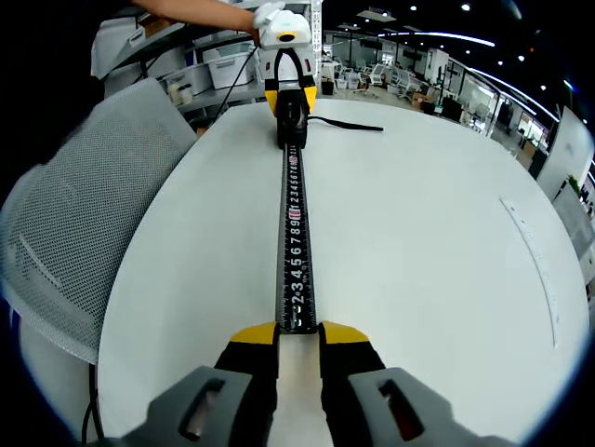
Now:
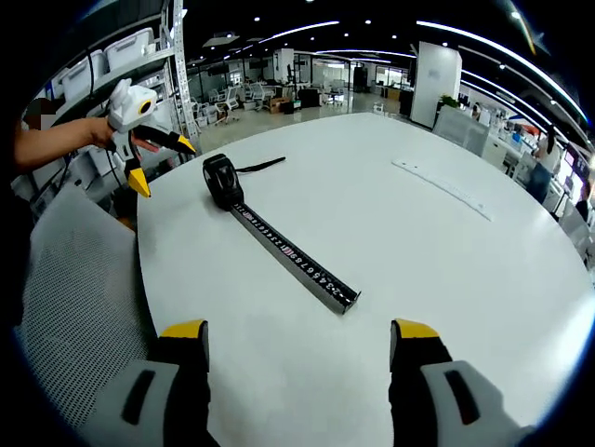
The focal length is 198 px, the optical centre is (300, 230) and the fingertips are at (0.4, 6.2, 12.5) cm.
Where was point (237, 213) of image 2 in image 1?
[285, 154]
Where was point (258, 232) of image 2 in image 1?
[287, 179]
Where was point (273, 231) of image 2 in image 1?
[302, 186]
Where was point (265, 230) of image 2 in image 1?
[295, 181]
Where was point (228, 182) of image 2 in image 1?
[289, 116]
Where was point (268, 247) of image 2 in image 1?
[283, 200]
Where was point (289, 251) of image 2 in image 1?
[295, 216]
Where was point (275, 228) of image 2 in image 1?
[305, 185]
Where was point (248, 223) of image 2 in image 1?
[286, 166]
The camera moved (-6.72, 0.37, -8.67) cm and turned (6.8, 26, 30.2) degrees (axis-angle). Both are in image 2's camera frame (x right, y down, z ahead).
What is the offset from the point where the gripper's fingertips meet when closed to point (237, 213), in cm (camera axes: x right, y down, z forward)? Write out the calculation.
Match in image 1: (285, 154)
Lens distortion: small
Without the rotation = (285, 154) rotated by (-6.8, -26, -30.2) degrees = (152, 213)
Disparity in x = 152 − 237 = -85 px
Pixels from centre = 152 − 300 = -148 px
Depth = (focal length × move right − pixels from centre × move ahead) / disparity = (198 × (-6.72) − (-148) × (-8.67)) / (-85) = (-1330.56 − 1283.16) / (-85) = -2613.72 / (-85) = 30.7 cm
Right of the camera ≈ -10.2 cm
Down from the camera ≈ -2.7 cm
From the fingertips = (right, down, depth) − fingertips = (-10.2, -2.7, 30.7) − (0.4, 6.2, 12.5) = (-10.6, -8.9, 18.2) cm
Between the fingers? no
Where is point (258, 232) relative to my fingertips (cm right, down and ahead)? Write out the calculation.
Match in image 1: (287, 179)
Lens distortion: small
Without the rotation = (287, 179) rotated by (-6.8, -26, -30.2) degrees = (170, 237)
Disparity in x = 170 − 258 = -88 px
Pixels from centre = 170 − 300 = -130 px
Depth = (focal length × move right − pixels from centre × move ahead) / disparity = (198 × (-6.72) − (-130) × (-8.67)) / (-88) = (-1330.56 − 1127.1) / (-88) = -2457.66 / (-88) = 27.9 cm
Right of the camera = (x − centre x) × depth / focal length = (258 − 300) × 27.9 / 198 = -5.9 cm
Down from the camera = (y − centre y) × depth / focal length = (232 − 230) × 27.9 / 198 = 0.3 cm
From the fingertips = (right, down, depth) − fingertips = (-5.9, 0.3, 27.9) − (0.4, 6.2, 12.5) = (-6.3, -5.9, 15.4) cm
Between the fingers? no
